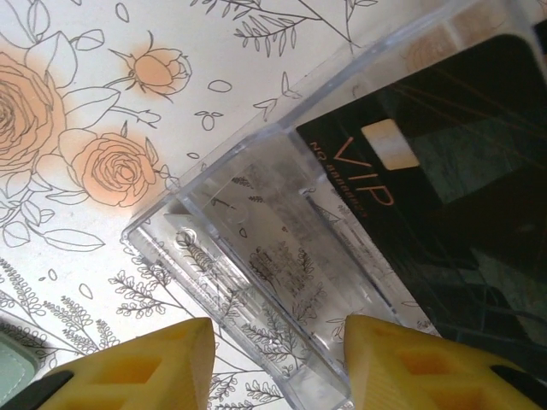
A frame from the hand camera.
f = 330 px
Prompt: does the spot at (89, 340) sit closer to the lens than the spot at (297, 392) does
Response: yes

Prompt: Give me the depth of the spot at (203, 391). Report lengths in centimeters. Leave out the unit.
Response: 8.2

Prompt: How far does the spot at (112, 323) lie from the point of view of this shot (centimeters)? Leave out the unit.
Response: 13.2

